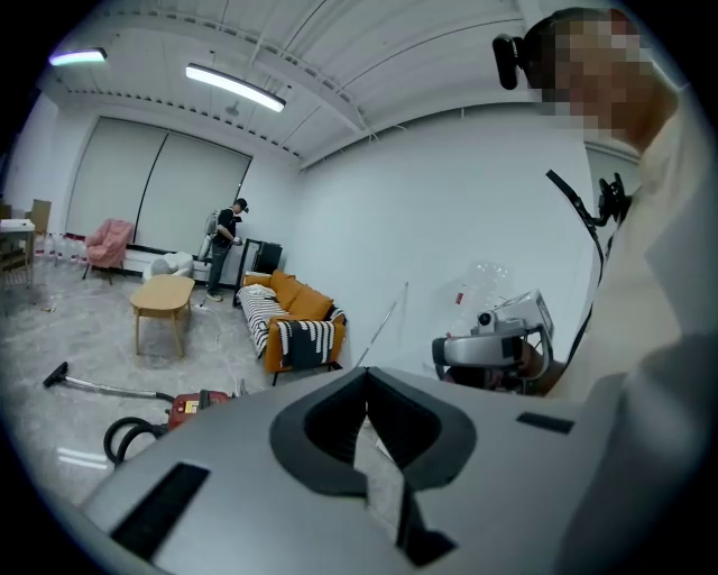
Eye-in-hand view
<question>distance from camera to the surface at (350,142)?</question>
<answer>74.7 in.</answer>
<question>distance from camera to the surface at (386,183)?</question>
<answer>59.5 in.</answer>
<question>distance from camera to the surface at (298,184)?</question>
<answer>122.8 in.</answer>
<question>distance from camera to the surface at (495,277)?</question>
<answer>27.1 in.</answer>
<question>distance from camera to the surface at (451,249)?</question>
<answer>41.3 in.</answer>
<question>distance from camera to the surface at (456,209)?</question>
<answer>41.0 in.</answer>
